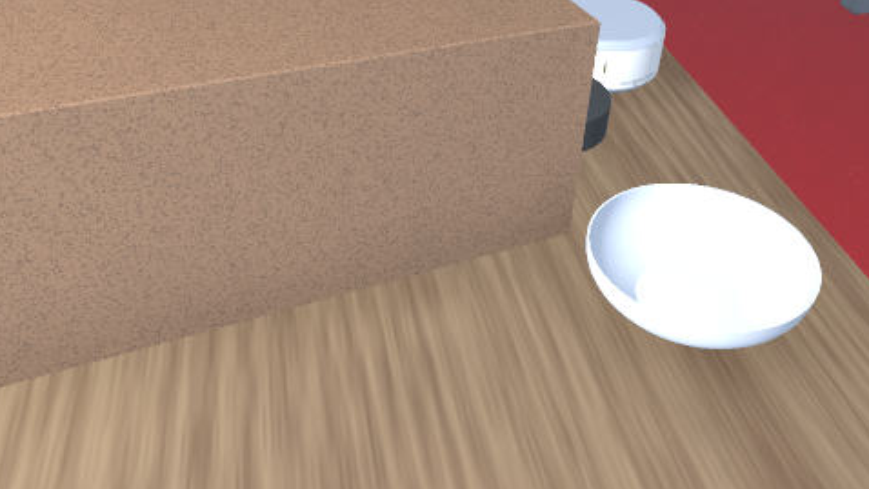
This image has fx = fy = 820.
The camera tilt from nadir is 51°.
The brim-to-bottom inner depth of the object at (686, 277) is 1.1 inches.
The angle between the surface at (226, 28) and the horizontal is 0°.
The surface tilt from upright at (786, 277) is 43°.
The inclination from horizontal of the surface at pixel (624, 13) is 0°.
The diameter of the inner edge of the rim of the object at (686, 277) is 3.7 inches.
